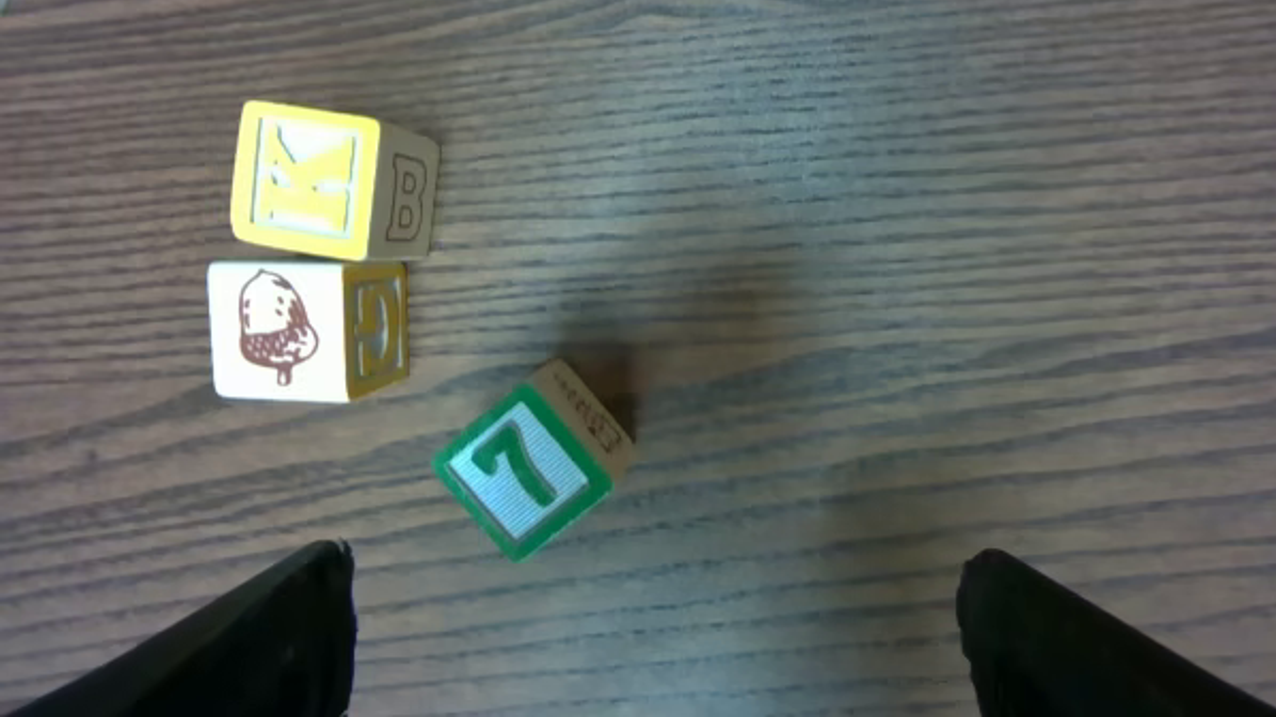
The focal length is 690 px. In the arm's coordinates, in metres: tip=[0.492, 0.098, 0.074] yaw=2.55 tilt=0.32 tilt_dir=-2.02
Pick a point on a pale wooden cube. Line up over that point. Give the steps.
Pale wooden cube: at (538, 459)
Going straight down, the gripper lands at: (692, 436)
Error right in the image ≈ -0.031 m
Error up in the image ≈ 0.002 m
Image right, in the arm's axes = (cos(yaw), sin(yaw)) = (cos(2.55), sin(2.55)) = (-0.830, 0.558)
Image up, in the arm's axes = (-sin(yaw), cos(yaw)) = (-0.558, -0.830)
Move = error right · image right + error up · image up = -0.031 · (-0.830, 0.558) + 0.002 · (-0.558, -0.830) = (0.025, -0.019) m
Goal = tip + move = (0.492, 0.098) + (0.025, -0.019) = (0.517, 0.079) m
Length of the move = √(0.025² + (-0.019)²) = 0.031 m
Lined up already (within 0.02 m)? 0.031 ≥ 0.02, so no
